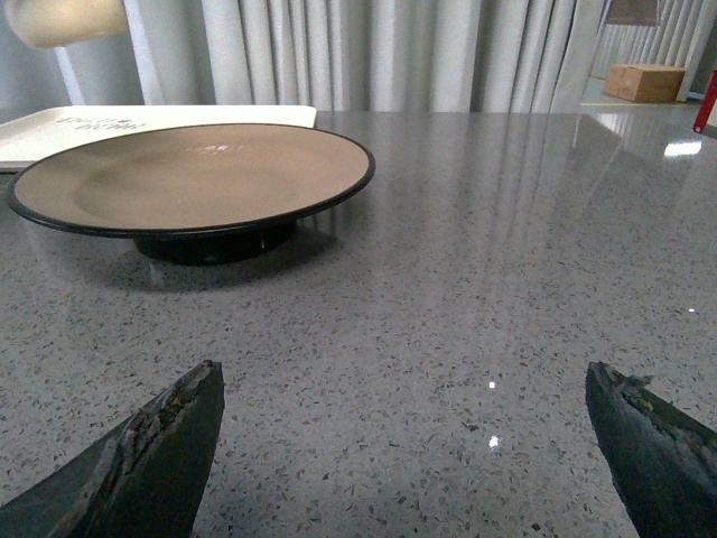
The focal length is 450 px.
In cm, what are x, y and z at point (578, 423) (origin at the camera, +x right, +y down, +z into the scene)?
(8.5, 5.8, 17.2)

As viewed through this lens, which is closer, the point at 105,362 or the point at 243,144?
the point at 105,362

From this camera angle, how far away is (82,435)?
0.543ft

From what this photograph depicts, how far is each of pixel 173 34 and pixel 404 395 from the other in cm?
68.7

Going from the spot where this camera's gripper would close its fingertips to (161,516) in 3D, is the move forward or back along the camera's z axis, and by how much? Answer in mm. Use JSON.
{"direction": "back", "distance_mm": 25}

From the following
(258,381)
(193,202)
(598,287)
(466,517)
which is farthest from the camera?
(193,202)

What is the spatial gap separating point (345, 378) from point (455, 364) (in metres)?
0.05

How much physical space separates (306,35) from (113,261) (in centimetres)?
51.1

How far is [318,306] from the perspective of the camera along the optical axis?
0.24 meters

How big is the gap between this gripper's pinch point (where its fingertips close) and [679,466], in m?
0.05

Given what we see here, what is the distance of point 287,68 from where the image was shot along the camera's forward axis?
668 millimetres

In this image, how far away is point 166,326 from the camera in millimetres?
222

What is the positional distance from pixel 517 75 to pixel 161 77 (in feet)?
1.77

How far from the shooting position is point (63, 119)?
613 mm

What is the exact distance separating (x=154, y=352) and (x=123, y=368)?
1.4 centimetres

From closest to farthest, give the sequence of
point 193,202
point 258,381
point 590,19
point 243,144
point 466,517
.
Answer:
point 466,517 → point 258,381 → point 193,202 → point 243,144 → point 590,19

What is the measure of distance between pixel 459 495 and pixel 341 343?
0.09m

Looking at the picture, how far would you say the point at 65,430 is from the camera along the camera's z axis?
16.7 cm

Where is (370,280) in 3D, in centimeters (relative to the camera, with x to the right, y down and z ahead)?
(0.7, 0.4, 26.2)

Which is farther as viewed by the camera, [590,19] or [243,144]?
[590,19]

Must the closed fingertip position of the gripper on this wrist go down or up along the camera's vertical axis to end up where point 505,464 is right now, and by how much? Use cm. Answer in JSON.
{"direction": "down", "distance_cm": 4.4}

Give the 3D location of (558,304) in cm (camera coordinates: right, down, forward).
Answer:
(10.8, 1.6, 24.1)

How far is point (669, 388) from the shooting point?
0.615 ft

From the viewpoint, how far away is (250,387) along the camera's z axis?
0.612ft

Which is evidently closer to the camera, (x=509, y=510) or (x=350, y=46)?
(x=509, y=510)

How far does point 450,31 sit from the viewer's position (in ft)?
2.15

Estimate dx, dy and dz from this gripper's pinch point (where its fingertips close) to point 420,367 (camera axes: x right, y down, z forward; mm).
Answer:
(20, 19, 98)
